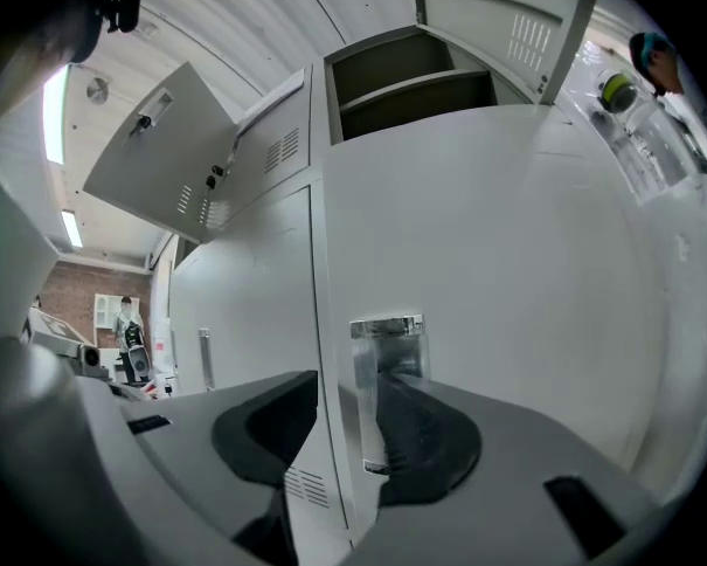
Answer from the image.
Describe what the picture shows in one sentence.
A two-fingered gripper reaches toward a light grey metal locker cabinet in a bright room, with upper doors standing open and people visible in the background.
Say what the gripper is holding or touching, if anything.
A shiny metal door handle
How far away from the viewer does the spot at (x=417, y=268) sit?
The range from the camera to the spot at (x=417, y=268) is 118 millimetres.
How much more remote from the camera is the spot at (x=198, y=370) than the chrome handle at (x=387, y=347)?
The spot at (x=198, y=370) sits deeper in the scene than the chrome handle at (x=387, y=347), by 128 millimetres.
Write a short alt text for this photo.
A wrist-camera view of a robot gripper at a pale metal cabinet with some of its doors open.
How far is the spot at (x=417, y=268) to the chrome handle at (x=387, y=347)?
A string stretched from the spot at (x=417, y=268) to the chrome handle at (x=387, y=347) would measure 60 millimetres.
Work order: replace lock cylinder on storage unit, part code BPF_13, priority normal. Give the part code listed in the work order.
BPF_13
